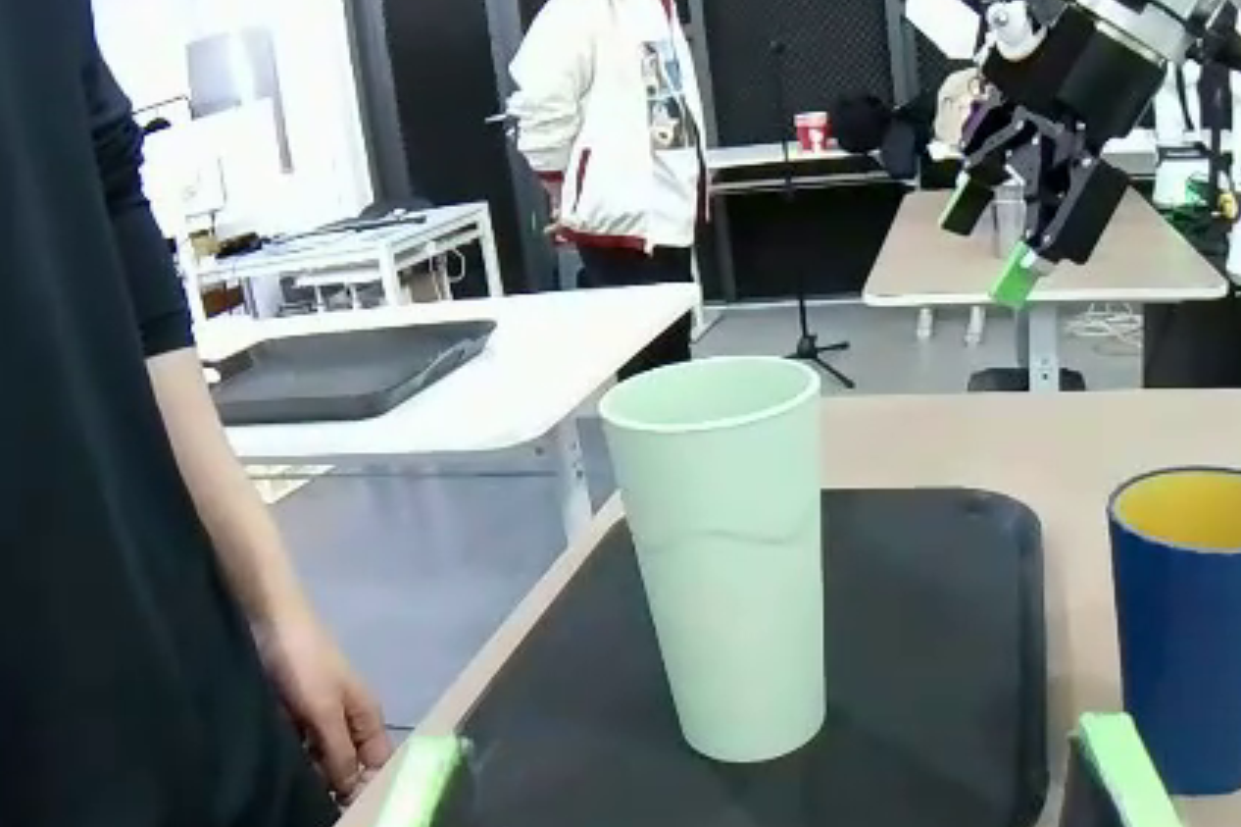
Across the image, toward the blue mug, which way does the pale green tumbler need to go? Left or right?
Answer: right
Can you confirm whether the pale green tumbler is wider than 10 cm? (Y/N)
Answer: N
